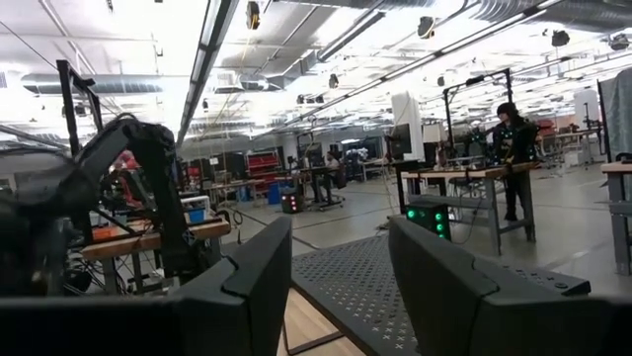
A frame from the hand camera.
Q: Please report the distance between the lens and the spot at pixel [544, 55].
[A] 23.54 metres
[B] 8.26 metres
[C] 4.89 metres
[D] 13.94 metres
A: C
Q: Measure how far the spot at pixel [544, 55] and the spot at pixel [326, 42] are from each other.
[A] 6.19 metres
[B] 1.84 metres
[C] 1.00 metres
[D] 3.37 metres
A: D
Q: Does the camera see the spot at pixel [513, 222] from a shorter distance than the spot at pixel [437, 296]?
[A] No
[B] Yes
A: A
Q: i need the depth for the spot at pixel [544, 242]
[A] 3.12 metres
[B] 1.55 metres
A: A
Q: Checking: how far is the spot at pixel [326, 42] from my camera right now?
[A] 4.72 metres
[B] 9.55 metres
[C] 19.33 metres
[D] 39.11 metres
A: A
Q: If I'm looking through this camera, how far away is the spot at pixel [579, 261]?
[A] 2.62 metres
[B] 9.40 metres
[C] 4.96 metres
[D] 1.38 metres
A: A
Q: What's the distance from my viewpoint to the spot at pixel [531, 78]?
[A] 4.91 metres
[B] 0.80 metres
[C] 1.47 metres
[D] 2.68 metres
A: A
